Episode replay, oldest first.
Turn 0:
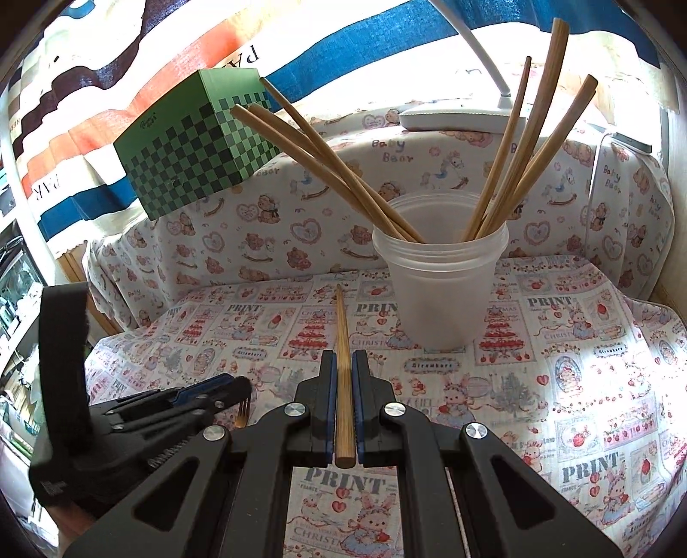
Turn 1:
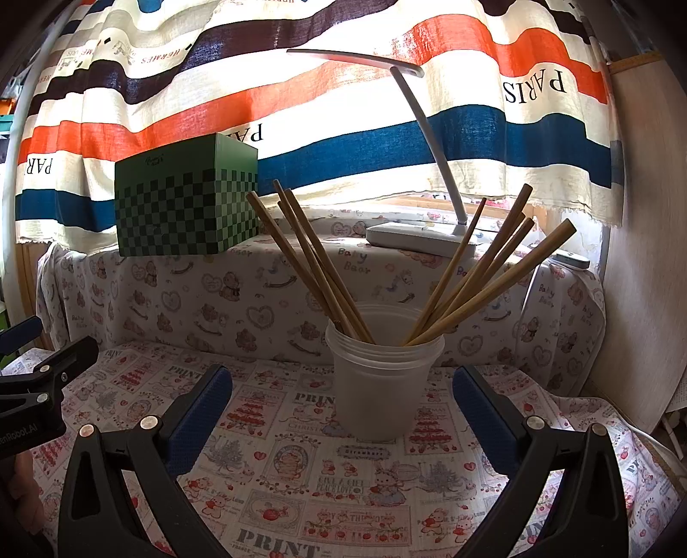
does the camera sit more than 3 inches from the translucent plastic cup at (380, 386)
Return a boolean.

true

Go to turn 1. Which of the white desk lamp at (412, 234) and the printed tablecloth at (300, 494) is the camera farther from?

the white desk lamp

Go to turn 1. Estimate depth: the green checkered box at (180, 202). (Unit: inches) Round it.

about 9 inches

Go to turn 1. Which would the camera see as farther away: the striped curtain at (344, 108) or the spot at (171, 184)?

the striped curtain at (344, 108)

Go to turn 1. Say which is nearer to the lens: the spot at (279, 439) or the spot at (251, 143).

the spot at (279, 439)

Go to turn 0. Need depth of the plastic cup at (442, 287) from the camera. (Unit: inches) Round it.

about 6 inches

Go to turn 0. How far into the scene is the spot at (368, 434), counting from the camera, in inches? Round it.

about 3 inches

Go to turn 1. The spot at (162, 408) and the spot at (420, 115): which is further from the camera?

the spot at (420, 115)

